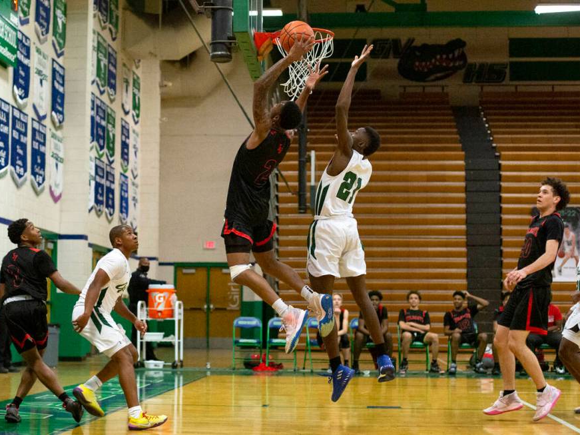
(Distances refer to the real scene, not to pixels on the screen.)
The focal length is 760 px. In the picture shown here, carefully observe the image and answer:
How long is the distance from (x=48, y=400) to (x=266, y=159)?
3.85 meters

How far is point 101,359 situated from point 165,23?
7474mm

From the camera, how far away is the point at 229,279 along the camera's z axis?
63.6 ft

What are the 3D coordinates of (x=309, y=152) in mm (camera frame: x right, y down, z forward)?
(484, -1617, 19027)

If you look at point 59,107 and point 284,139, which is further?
point 59,107

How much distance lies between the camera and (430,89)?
2292 cm

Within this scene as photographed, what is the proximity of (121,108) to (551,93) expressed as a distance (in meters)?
12.4

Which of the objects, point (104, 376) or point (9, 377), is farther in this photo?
point (9, 377)

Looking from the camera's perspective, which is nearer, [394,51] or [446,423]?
[446,423]

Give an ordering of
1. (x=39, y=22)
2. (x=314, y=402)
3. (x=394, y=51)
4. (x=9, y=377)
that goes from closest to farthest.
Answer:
(x=314, y=402), (x=9, y=377), (x=39, y=22), (x=394, y=51)

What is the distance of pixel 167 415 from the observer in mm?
6574

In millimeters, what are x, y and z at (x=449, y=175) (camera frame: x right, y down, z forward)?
(3929, -1036, 18724)

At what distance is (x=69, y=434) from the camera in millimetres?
5596

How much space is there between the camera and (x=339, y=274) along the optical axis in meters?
6.16

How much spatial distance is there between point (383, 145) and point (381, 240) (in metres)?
2.77

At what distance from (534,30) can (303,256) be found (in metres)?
10.5

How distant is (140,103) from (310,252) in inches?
534

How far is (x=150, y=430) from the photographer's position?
5.66 metres

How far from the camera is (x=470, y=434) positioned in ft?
18.4

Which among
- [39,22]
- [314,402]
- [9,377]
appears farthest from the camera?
[39,22]

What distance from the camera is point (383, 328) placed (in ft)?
40.4

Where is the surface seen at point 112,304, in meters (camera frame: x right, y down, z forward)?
(-1.43, 0.70, 6.14)

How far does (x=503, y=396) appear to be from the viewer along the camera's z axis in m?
6.59
